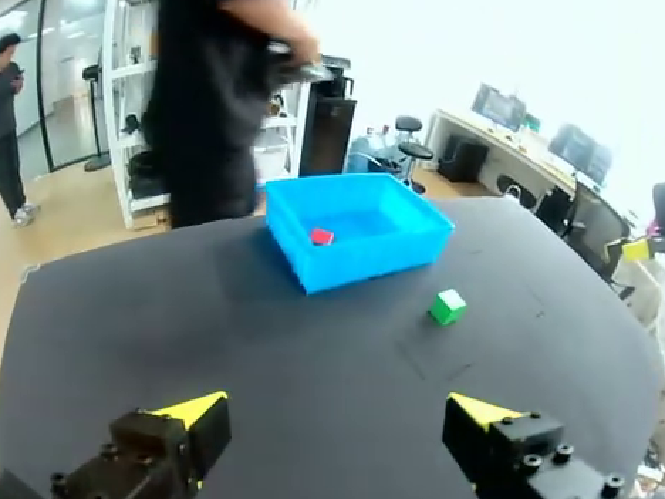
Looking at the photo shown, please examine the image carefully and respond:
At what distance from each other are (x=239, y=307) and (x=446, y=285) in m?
0.28

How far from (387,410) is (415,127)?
2.49 m

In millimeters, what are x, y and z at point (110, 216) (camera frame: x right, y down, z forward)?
(-1511, -280, 1629)

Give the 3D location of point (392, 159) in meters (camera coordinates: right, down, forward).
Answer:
(0.488, -0.745, 2.356)

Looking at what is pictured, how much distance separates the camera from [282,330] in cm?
30.3

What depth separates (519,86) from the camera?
2.42 metres

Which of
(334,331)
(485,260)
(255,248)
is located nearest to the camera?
(334,331)

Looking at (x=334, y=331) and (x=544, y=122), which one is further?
(x=544, y=122)

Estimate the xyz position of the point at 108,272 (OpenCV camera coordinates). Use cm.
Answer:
(-30.3, 1.9, 32.2)

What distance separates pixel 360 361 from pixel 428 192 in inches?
97.52

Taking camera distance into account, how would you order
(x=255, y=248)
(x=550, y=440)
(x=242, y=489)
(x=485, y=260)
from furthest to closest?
(x=485, y=260) > (x=255, y=248) > (x=242, y=489) > (x=550, y=440)

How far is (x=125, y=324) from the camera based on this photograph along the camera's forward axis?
267mm

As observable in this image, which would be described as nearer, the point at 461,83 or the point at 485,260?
the point at 485,260

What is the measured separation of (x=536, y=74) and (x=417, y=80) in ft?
4.68

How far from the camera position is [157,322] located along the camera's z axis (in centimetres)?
28.0

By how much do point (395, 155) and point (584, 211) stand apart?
152.9 centimetres

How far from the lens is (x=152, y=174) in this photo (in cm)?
150.5

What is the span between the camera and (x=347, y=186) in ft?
1.57

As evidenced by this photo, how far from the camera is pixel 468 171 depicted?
2.86 m

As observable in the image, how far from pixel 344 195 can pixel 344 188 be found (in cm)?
1.3

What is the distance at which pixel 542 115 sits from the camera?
229.3cm

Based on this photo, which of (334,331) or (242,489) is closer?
(242,489)

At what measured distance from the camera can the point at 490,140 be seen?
7.315 feet
